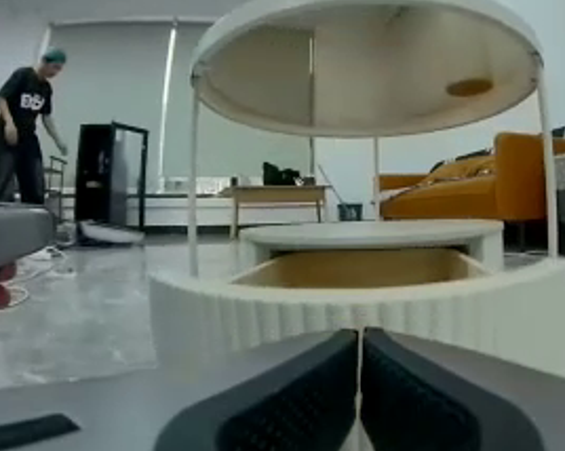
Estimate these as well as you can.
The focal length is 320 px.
Query: From this vantage point, how far off is the orange sofa near column 483, row 180?
Result: Approximately 1.27 meters.
Query: the depth at pixel column 485, row 234?
Result: I'd say 0.35 meters.
Query: Report the point-to-point distance between the orange sofa near column 483, row 180 and pixel column 485, row 234.
Result: Around 1.15 meters.
Query: In the actual world, pixel column 232, row 264 is how far from pixel column 161, row 60?
Result: About 3.14 meters, straight-line.
Query: How far off is pixel column 334, row 3 from pixel column 401, row 167?
Result: I get 3.53 meters.
Query: farther from camera: pixel column 401, row 167 than pixel column 542, row 209? Answer yes or no.
Result: yes
Query: Depth to pixel column 161, row 60, please.
Result: Around 3.50 meters.
Query: Report the point-to-point distance between pixel column 542, row 209 and pixel column 469, row 138.
Result: Roughly 1.34 meters in a straight line.
